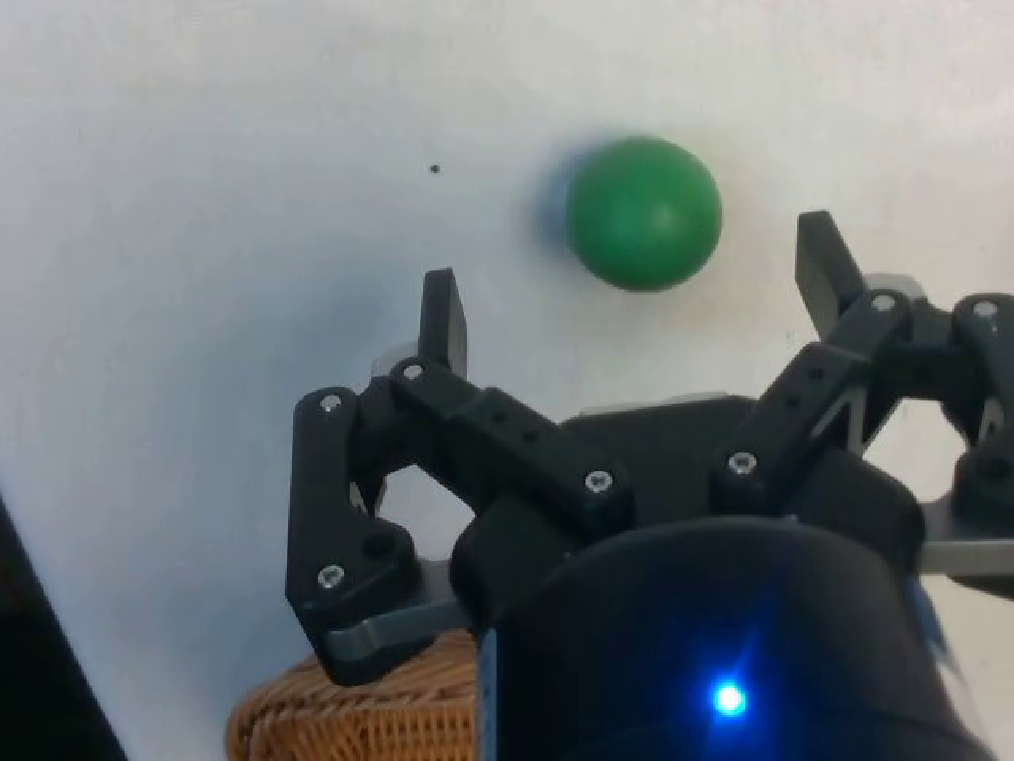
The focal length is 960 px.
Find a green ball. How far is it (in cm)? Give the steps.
Location: (642, 202)
Edges: (566, 214), (721, 214)
Apparent size = 721 - 566 = 155 px
True size ≈ 4.3 cm
Depth = focal length · true size / apparent size = 960 · 4.3 / 155 = 26.6 cm
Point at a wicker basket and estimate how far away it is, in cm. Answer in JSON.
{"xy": [374, 730], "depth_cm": 41.3}
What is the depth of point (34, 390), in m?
0.328
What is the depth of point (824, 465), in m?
0.141
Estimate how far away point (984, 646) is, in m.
0.420
